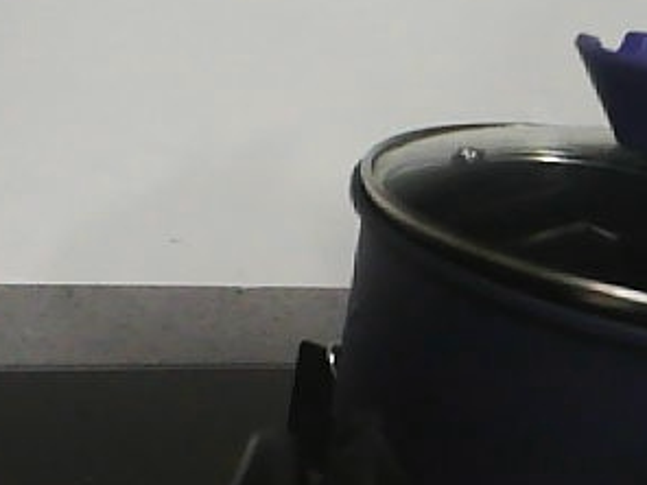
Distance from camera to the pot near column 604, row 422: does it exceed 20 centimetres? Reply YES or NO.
YES
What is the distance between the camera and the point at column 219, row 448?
43.9 centimetres
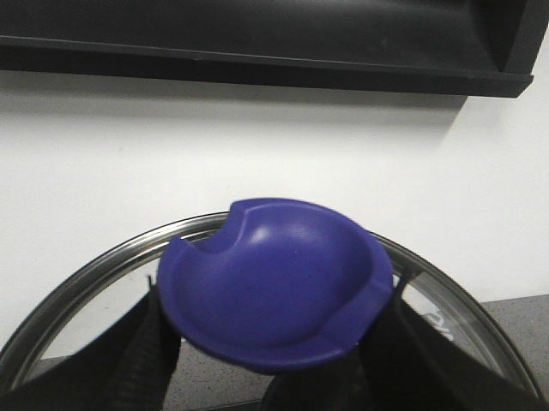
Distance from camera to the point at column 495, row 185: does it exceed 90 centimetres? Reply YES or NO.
NO
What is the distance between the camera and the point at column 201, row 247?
12.4 centimetres
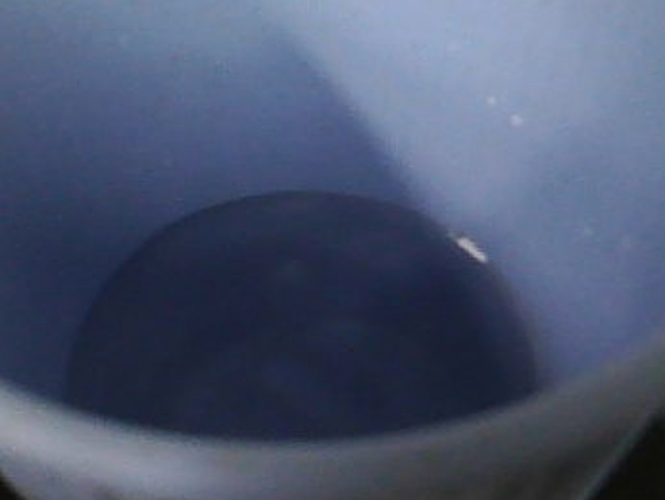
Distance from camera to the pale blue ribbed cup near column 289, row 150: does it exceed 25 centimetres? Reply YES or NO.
NO
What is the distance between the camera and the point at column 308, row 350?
13.9 centimetres
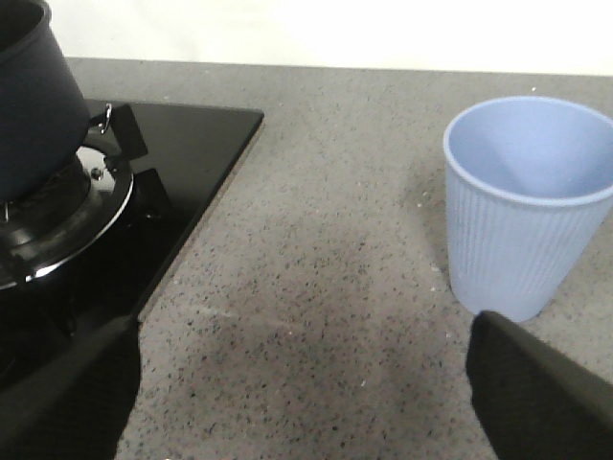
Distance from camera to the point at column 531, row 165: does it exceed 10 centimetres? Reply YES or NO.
YES
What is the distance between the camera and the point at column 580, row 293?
28.4 centimetres
